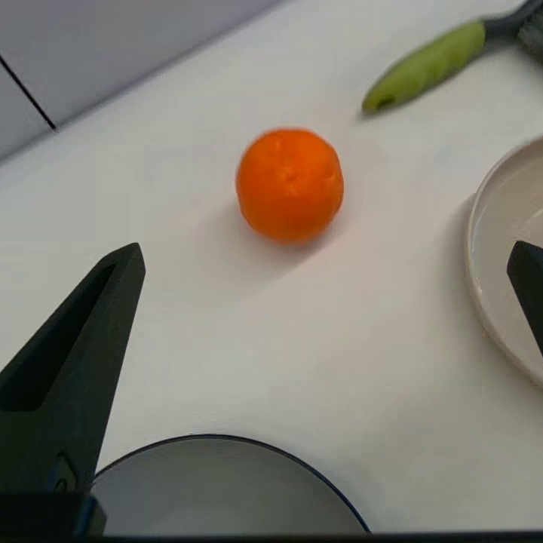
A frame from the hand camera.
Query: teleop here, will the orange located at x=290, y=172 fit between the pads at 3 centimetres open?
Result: No
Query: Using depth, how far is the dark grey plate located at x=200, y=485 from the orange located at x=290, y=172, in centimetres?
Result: 20.4
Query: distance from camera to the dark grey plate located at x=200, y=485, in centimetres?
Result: 30.3
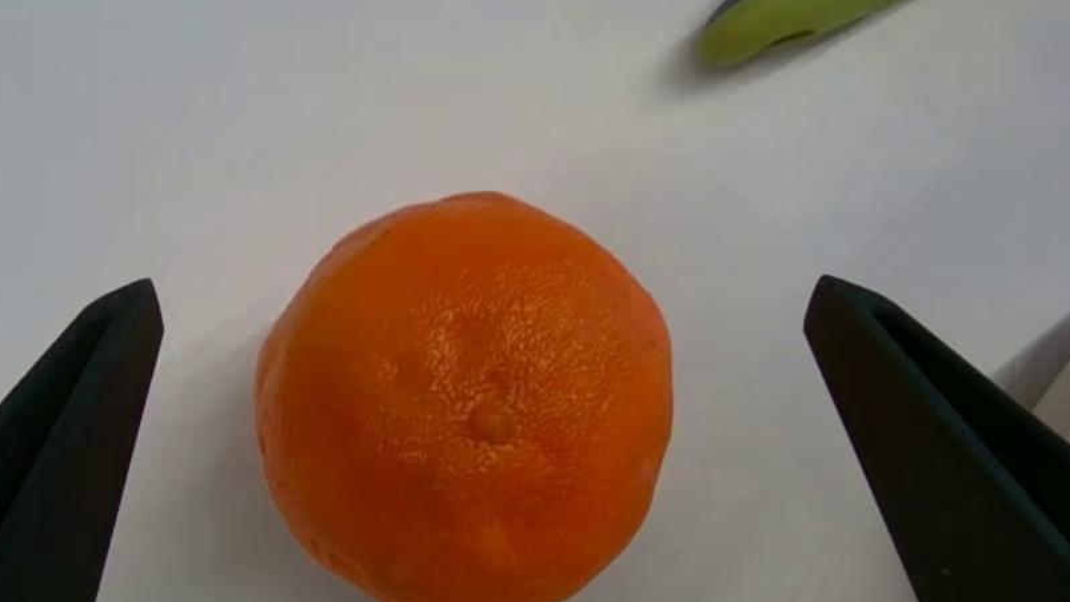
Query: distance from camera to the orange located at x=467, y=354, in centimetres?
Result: 12.4
